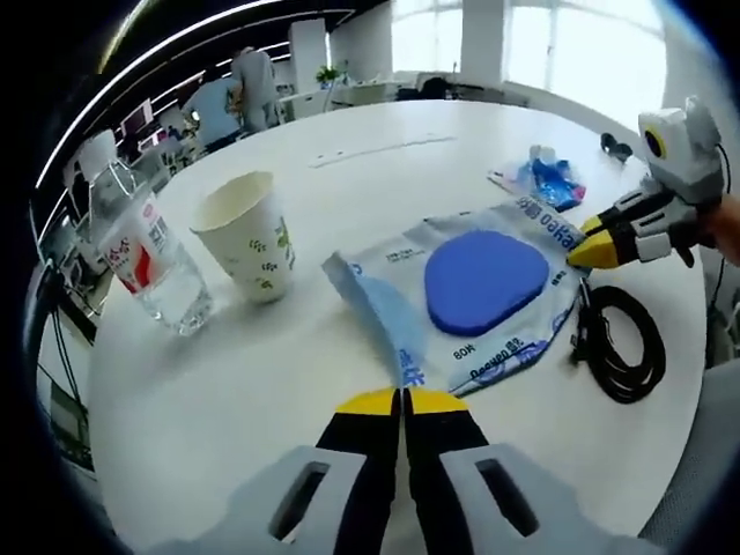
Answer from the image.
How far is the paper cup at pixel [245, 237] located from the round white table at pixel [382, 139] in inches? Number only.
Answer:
15.5
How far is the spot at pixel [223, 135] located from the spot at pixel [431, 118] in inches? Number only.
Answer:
87.5
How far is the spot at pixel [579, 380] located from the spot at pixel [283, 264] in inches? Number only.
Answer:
8.7
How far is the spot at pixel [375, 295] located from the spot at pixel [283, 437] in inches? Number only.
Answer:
4.2
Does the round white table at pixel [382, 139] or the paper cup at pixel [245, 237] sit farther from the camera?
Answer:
round white table
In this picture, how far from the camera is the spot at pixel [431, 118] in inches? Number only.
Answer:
21.8
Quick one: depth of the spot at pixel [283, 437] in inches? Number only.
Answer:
4.4
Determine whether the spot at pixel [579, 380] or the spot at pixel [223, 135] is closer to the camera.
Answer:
spot at pixel [579, 380]
